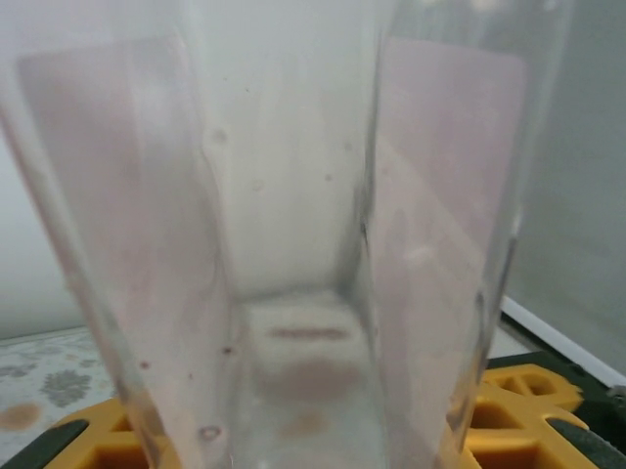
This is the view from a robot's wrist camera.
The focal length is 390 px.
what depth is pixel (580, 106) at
62.9 cm.
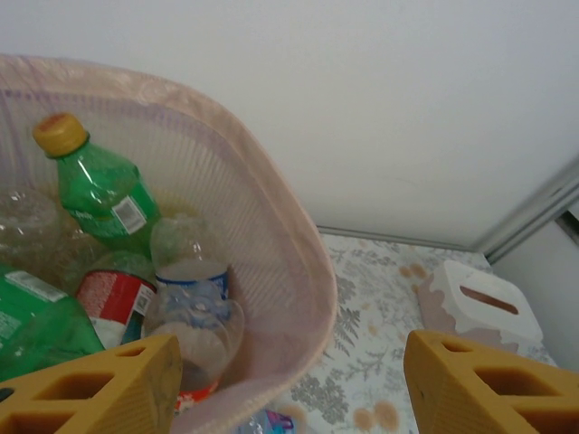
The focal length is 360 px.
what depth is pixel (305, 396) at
46.6 cm.
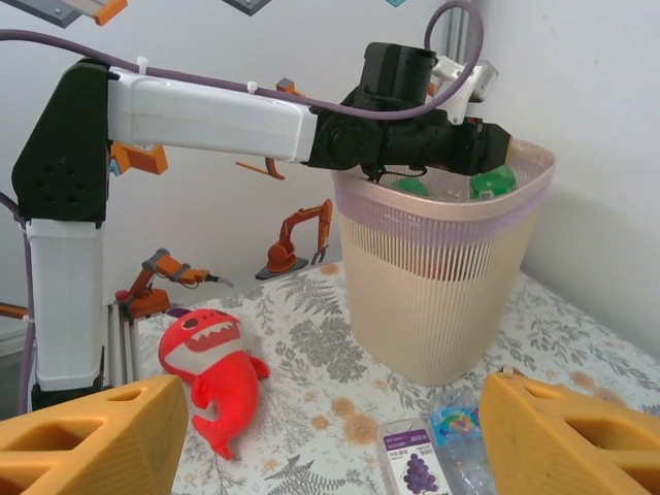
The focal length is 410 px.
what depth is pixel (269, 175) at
78.9 cm.
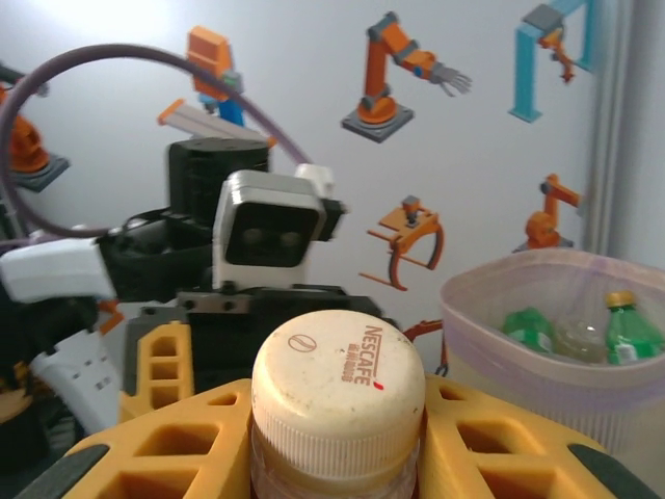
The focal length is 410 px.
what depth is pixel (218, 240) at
19.9 cm.
